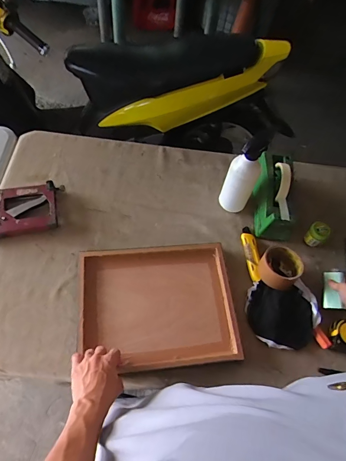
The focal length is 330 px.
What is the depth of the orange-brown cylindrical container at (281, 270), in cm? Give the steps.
Opposite edges: (258, 267), (303, 267)
Actual span ≈ 10.0 cm
Span in pixels = 303 - 258 = 45 px
Distance from the camera = focal length × actual span / span in pixels = 330 × 10.0 / 45 = 73.3 cm
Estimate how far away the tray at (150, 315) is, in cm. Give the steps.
Opposite edges: (80, 309), (234, 309)
Actual span ≈ 32.7 cm
Span in pixels = 234 - 80 = 154 px
Distance from the camera = focal length × actual span / span in pixels = 330 × 32.7 / 154 = 70.1 cm
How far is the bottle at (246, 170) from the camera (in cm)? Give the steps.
Opposite edges: (263, 130), (229, 212)
Actual span ≈ 20.3 cm
Span in pixels = √((263 - 229)² + (212 - 130)²) = 89 px
Distance from the camera = focal length × actual span / span in pixels = 330 × 20.3 / 89 = 75.3 cm
